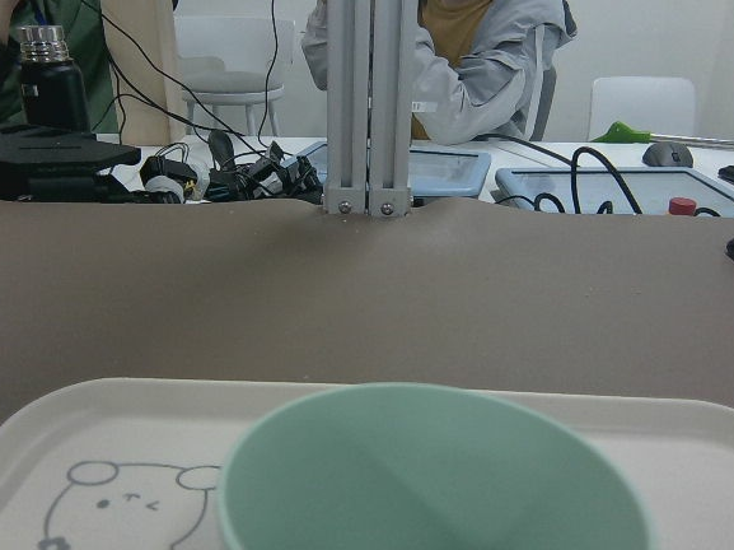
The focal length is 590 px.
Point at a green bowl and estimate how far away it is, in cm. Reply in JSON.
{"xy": [389, 466], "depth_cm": 18.6}
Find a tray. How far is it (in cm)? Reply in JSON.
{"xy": [107, 464], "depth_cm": 22.6}
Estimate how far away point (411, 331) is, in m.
0.320
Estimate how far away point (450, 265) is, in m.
0.398
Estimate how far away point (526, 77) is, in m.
1.172
